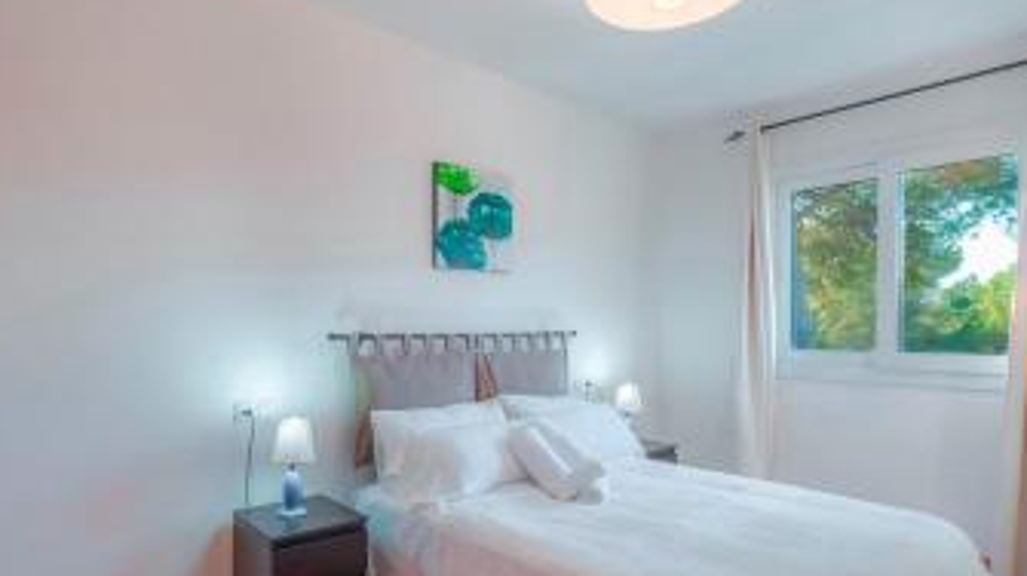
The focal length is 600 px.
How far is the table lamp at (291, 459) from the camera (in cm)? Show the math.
Opposite edges: (293, 415), (293, 517)
Actual size ≈ 39.0 cm
Size in the image = 517 - 415 = 102 px
Distance from the camera = focal length × actual size / size in the image = 600 × 39.0 / 102 = 229.4 cm
